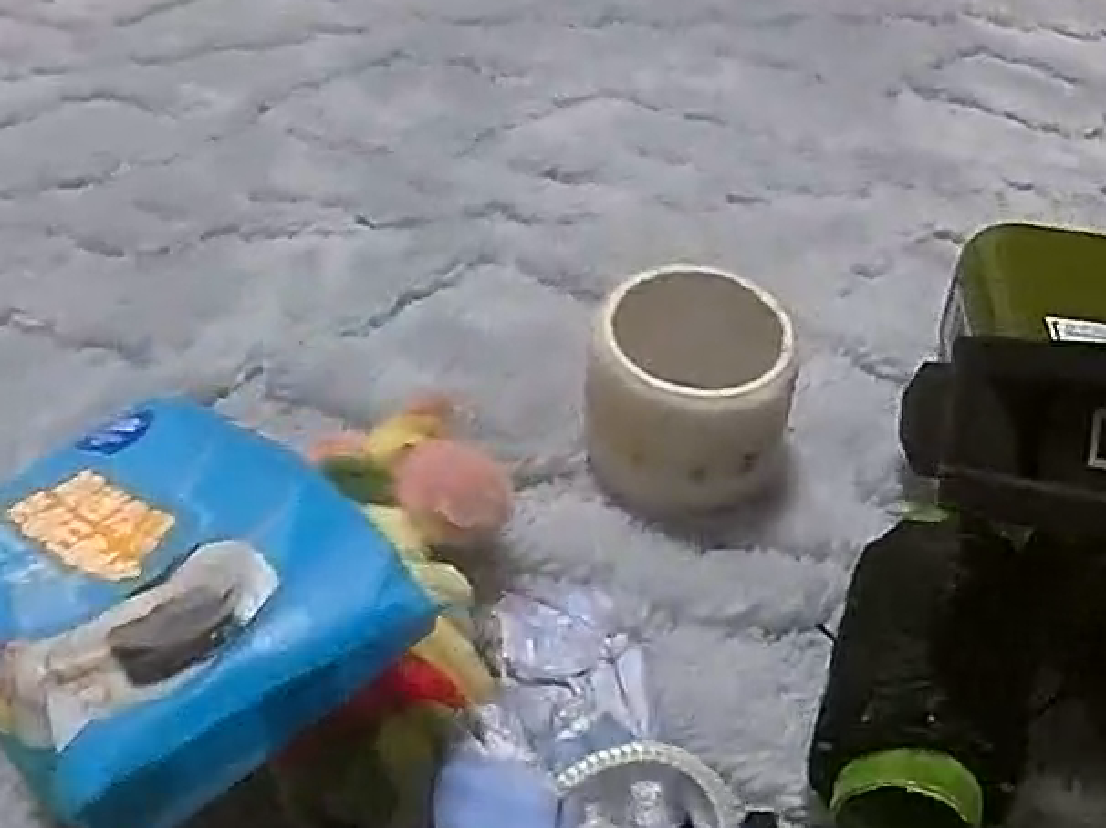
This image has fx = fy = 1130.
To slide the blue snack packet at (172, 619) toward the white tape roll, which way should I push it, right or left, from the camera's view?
right

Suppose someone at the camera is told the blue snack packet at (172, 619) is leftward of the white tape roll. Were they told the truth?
yes

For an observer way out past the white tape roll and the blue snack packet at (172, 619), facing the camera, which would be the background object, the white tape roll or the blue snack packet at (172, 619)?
the blue snack packet

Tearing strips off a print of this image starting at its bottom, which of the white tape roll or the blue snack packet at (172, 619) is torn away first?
the blue snack packet

